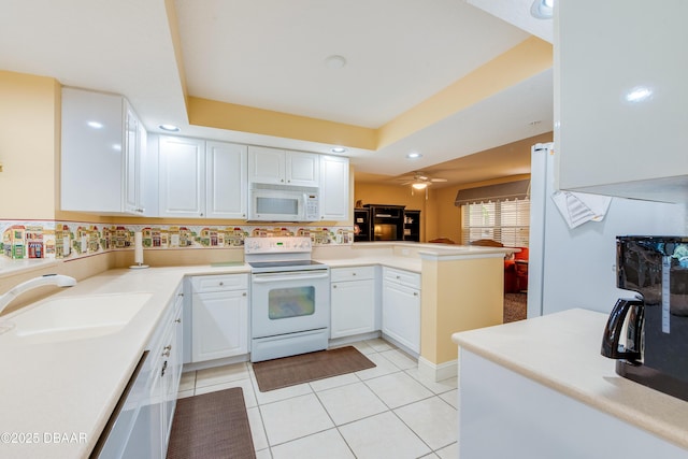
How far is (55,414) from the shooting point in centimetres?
60

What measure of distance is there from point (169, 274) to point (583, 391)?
102 inches

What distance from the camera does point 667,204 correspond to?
117 cm

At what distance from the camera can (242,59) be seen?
1934 mm

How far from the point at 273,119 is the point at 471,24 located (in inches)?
70.7

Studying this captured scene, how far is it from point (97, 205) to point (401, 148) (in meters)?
2.67

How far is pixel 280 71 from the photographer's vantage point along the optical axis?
6.82ft

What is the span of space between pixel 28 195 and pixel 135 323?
51.0 inches

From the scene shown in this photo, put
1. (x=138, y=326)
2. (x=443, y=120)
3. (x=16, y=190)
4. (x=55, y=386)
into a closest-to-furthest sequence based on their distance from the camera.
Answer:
(x=55, y=386) → (x=138, y=326) → (x=16, y=190) → (x=443, y=120)

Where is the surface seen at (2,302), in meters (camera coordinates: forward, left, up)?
(1.00, 1.20, -0.26)

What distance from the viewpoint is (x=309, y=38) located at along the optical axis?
1733mm

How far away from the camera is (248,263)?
304 centimetres

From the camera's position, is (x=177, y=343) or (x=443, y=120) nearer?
(x=177, y=343)

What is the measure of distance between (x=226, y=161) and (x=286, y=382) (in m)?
2.13

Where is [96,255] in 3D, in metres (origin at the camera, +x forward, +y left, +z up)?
(2.29, 1.99, -0.21)

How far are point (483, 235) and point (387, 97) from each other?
5.38 meters

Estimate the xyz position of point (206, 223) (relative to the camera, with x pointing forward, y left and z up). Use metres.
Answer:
(3.02, 1.45, 0.07)

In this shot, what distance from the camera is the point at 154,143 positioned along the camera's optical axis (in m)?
2.63

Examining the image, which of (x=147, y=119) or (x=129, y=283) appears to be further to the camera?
(x=147, y=119)

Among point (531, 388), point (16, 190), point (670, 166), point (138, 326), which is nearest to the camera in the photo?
point (670, 166)

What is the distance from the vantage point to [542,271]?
164 centimetres

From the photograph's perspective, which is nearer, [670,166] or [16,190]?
[670,166]

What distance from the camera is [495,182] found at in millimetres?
6660
